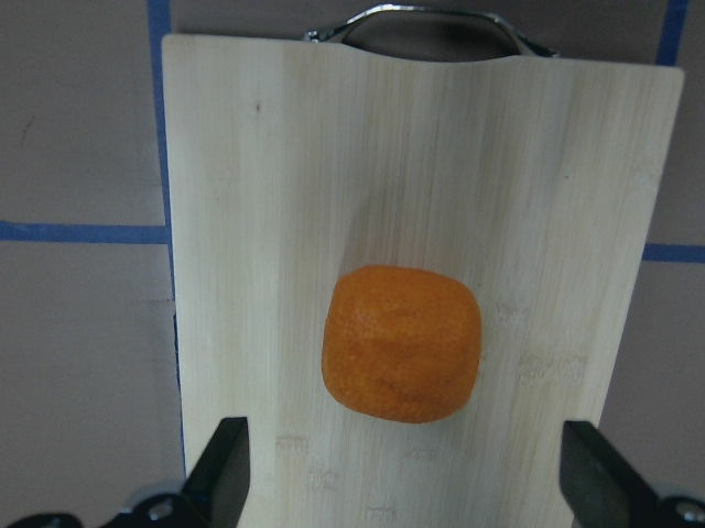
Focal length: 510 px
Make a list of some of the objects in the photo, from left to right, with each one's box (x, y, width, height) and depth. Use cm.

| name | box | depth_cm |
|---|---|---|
| wooden cutting board | [163, 35, 520, 493] | 24.3 |
| orange fruit | [322, 265, 159, 159] | 19.9 |

